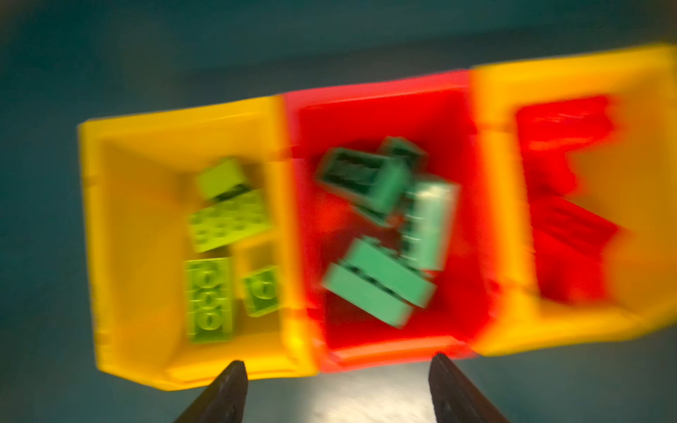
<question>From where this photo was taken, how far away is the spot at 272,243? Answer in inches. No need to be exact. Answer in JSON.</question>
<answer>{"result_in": 9}</answer>
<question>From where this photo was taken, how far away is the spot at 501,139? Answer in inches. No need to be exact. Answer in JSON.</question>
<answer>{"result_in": 6}</answer>
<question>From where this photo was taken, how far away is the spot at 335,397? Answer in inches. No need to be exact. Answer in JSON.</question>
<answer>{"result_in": 8}</answer>
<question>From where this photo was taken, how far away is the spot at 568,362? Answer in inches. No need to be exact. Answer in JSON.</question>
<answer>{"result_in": 8}</answer>
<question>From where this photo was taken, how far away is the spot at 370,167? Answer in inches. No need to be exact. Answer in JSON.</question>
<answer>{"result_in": 7}</answer>
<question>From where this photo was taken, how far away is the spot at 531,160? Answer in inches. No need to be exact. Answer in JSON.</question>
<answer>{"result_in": 7}</answer>
